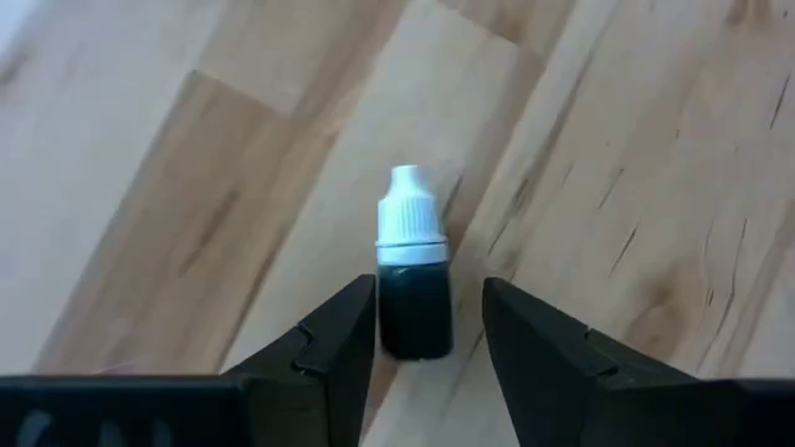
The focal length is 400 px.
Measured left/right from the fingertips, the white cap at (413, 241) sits 7mm left.
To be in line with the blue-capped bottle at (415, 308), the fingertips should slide 6mm left.
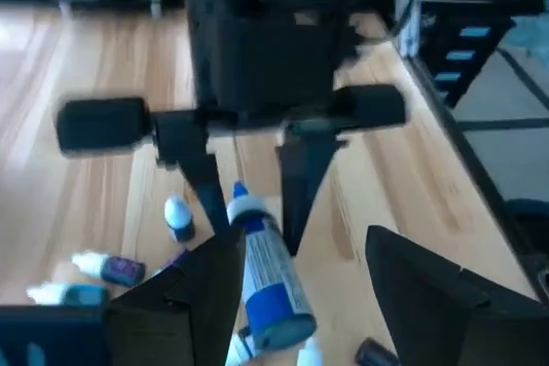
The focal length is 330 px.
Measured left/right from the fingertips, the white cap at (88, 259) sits 144mm left.
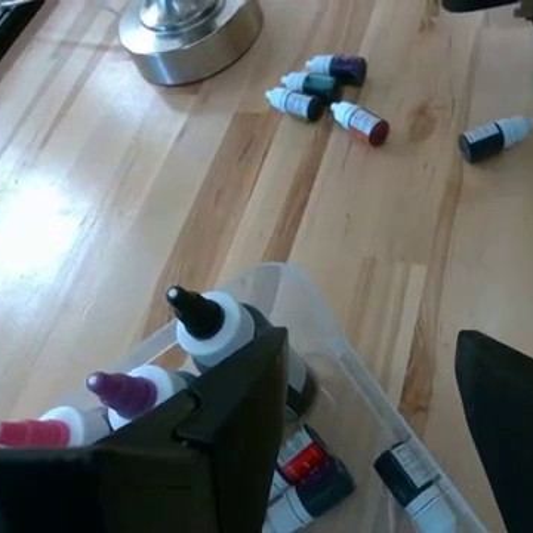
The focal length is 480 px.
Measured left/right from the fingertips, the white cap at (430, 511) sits 31mm right.
